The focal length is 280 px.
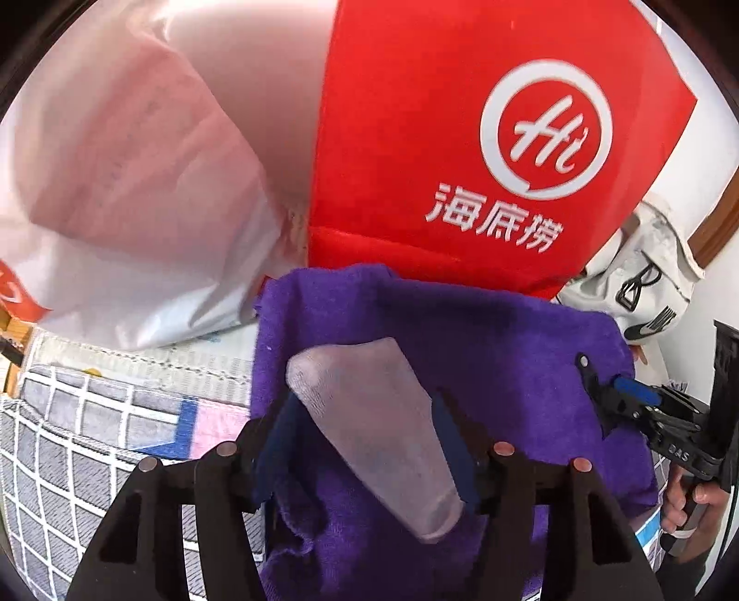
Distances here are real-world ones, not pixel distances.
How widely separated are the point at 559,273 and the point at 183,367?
0.928 ft

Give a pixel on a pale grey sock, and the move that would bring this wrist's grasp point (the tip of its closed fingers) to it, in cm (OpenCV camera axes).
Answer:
[374,426], offset (0.5, 1.9, 0.9)

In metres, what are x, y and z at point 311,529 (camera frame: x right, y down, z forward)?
(-0.026, 0.101, 0.109)

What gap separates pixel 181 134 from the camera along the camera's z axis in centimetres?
7.4

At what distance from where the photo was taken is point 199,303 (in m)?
0.135

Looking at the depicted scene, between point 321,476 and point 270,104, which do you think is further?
point 270,104

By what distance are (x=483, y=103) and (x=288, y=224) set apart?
0.146 meters

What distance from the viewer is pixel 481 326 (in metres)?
0.200

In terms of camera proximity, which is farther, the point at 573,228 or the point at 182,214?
the point at 573,228

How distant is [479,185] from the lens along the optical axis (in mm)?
130

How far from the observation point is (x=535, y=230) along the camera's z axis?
154 millimetres

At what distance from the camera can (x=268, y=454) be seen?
0.078m

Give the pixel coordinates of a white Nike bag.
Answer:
(647, 278)

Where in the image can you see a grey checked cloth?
(69,439)

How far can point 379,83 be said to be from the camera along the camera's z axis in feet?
0.290

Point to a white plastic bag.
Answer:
(116, 208)

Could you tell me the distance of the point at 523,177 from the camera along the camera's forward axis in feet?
0.400

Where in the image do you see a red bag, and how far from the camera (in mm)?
[439,139], 111 mm

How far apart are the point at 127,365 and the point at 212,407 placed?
7.2 cm

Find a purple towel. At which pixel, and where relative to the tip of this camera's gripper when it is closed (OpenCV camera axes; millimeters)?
(485, 352), offset (92, -12, 71)

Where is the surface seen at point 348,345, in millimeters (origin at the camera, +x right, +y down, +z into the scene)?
(-10, 15, 174)

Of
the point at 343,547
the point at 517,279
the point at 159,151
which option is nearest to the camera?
the point at 159,151

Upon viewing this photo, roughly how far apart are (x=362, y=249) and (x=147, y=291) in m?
0.128
